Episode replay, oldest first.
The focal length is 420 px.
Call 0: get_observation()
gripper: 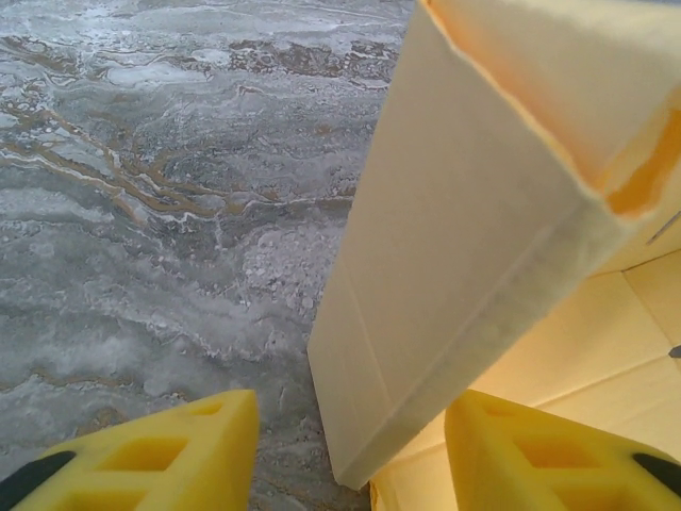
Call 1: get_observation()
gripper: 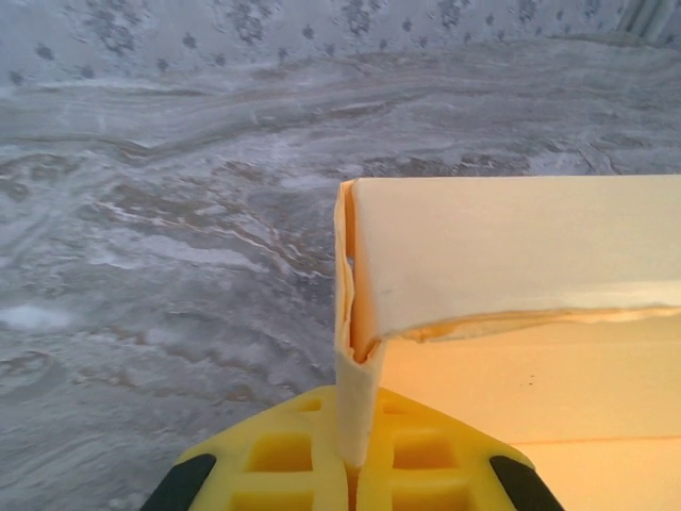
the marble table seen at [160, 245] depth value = 21 centimeters.
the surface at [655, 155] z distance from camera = 32 centimeters.
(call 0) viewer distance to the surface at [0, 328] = 11 centimeters.
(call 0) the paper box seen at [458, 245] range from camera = 5 centimeters.
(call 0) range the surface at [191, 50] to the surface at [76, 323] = 14 centimeters.
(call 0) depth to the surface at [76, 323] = 12 centimeters.
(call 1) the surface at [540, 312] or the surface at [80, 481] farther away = The surface at [80, 481].
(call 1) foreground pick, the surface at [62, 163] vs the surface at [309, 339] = The surface at [309, 339].
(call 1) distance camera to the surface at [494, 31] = 51 centimeters.
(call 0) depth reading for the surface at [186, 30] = 20 centimeters.
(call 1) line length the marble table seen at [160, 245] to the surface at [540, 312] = 20 centimeters.
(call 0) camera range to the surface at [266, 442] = 11 centimeters.
